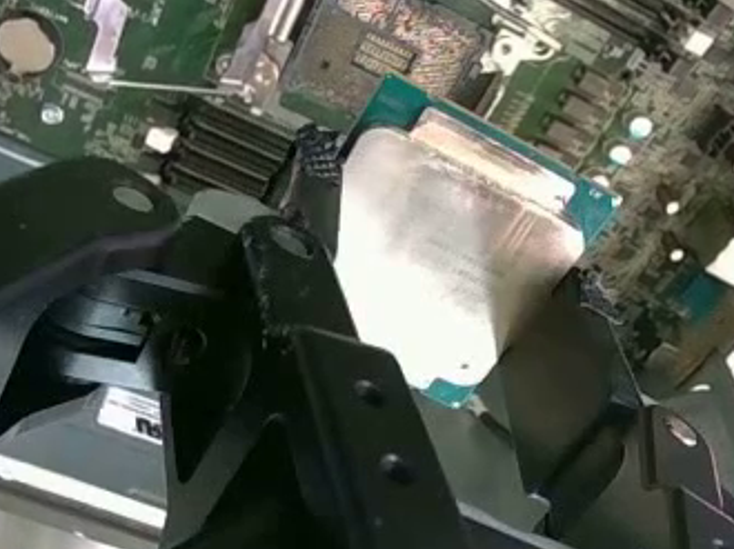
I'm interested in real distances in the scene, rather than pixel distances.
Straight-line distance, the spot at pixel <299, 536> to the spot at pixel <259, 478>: 0.013 m.
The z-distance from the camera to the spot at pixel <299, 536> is 0.075 m.
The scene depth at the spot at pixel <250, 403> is 0.093 m.
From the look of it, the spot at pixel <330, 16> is 0.298 m from the camera.
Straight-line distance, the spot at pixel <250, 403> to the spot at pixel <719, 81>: 0.268 m.
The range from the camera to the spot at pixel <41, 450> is 0.227 m.
